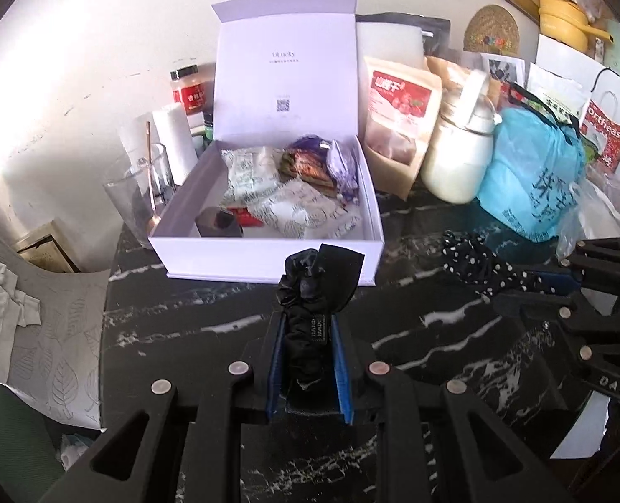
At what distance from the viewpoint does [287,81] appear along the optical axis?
12.74 inches

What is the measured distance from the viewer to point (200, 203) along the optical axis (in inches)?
12.67

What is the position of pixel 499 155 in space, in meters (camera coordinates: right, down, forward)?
(0.261, -0.132, 0.263)

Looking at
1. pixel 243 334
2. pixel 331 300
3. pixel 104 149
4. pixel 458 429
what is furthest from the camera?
pixel 104 149

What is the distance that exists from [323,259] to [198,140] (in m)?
0.43

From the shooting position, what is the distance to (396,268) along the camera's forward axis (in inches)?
10.36

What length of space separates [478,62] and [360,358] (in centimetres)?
67.0

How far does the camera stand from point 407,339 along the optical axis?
0.21 metres

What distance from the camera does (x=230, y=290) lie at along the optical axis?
0.806ft

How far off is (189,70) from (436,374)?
2.037 feet

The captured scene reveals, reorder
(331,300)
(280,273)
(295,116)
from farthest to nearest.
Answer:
(295,116)
(280,273)
(331,300)

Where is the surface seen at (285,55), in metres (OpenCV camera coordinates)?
(-0.037, -0.301, 0.308)

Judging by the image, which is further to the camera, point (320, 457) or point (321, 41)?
point (321, 41)

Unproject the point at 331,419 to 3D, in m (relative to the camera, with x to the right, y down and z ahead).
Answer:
(0.017, 0.129, 0.167)

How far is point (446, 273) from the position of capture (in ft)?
0.84

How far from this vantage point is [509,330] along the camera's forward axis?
203 mm

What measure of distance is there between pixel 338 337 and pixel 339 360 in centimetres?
1.2

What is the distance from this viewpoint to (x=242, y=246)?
0.704 feet

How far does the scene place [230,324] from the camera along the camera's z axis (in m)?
0.22

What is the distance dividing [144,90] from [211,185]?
347 millimetres

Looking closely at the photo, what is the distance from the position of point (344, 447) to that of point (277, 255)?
0.17 m

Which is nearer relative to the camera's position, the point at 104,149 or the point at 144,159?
the point at 144,159

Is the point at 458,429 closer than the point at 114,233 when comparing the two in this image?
Yes
